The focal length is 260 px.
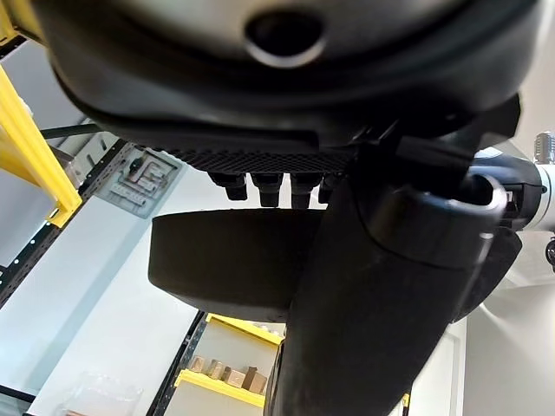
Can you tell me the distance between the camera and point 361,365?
0.243 feet

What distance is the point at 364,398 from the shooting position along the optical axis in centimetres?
7.6

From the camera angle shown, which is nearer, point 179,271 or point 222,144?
point 222,144

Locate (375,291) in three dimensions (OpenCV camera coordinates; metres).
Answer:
(0.024, 0.020, 0.071)

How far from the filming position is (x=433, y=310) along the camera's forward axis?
0.067 meters

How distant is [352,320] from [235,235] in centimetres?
5.5

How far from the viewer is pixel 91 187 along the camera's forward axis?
71.9 cm

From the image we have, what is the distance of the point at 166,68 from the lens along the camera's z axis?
49mm

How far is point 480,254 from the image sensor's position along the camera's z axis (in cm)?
6.2

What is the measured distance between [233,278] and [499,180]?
217mm

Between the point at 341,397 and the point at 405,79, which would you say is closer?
the point at 405,79

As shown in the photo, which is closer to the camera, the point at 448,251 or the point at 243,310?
the point at 448,251

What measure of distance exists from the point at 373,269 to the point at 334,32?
5.4 cm

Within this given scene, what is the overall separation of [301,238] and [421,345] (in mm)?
49

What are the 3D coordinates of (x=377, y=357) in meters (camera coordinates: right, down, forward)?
(0.025, 0.038, 0.073)

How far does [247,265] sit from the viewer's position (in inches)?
4.03

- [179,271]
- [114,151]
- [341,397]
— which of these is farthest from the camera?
[114,151]

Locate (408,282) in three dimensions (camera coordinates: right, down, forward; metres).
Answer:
(0.031, 0.016, 0.067)

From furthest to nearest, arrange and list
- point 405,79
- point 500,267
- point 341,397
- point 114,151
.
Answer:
point 114,151 → point 500,267 → point 341,397 → point 405,79

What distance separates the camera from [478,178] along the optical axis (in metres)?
0.063

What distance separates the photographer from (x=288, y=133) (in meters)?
0.062

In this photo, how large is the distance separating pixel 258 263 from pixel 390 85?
73 mm

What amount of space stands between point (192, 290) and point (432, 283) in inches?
3.31
